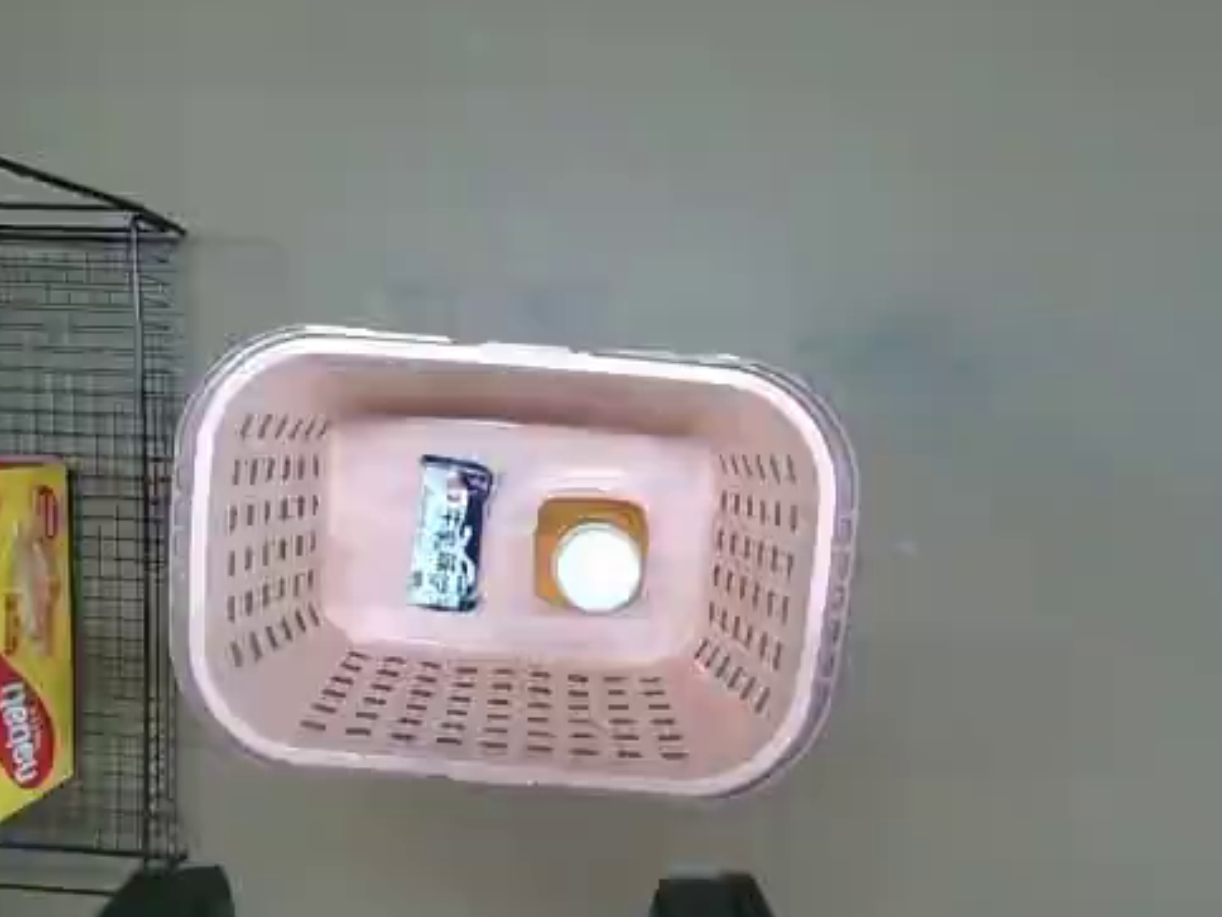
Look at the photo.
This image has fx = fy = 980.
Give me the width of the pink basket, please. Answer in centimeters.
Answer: Approximately 19.6cm.
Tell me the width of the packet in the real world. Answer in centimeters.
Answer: Best guess: 3.9cm.
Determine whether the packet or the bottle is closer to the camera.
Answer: The bottle is closer.
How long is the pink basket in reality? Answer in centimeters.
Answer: Somewhere around 29.8cm.
